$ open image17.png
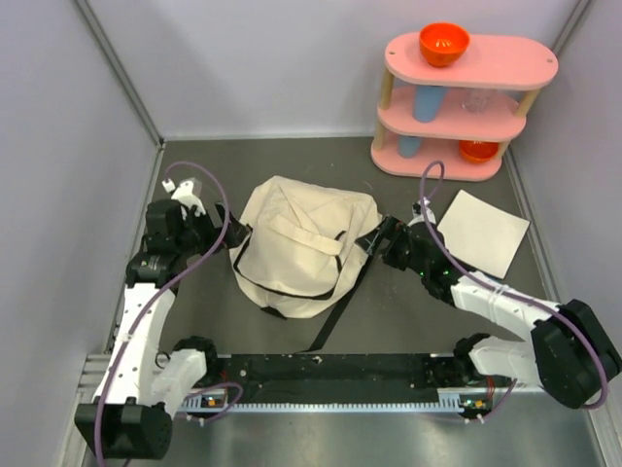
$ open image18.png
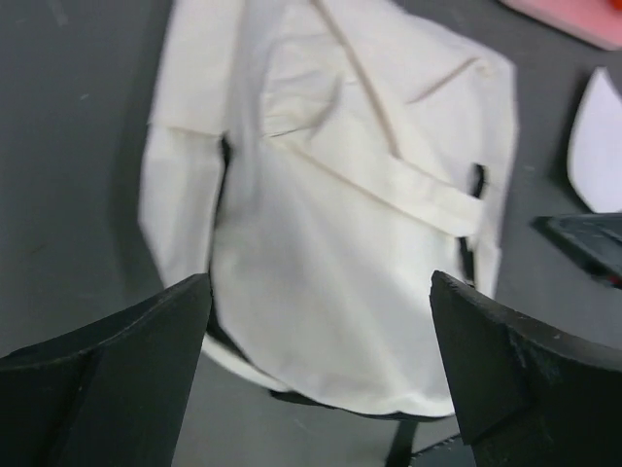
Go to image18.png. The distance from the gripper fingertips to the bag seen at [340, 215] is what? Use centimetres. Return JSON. {"value_cm": 15.5}
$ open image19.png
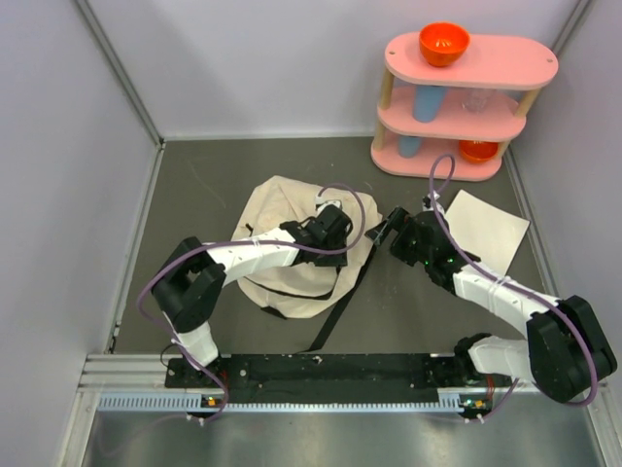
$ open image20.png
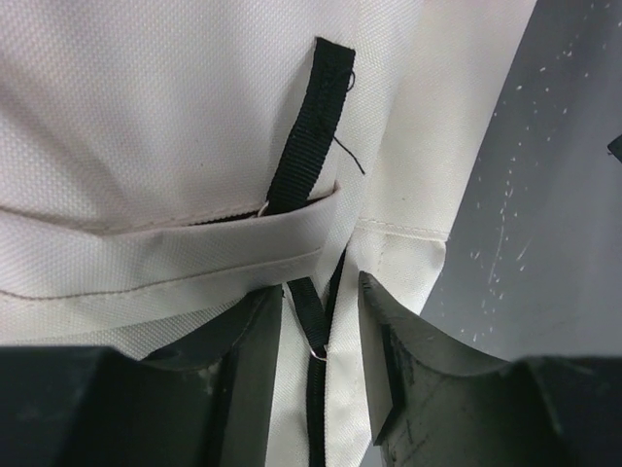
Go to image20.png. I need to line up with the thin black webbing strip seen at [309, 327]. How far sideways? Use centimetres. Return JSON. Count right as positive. {"right_cm": -0.3}
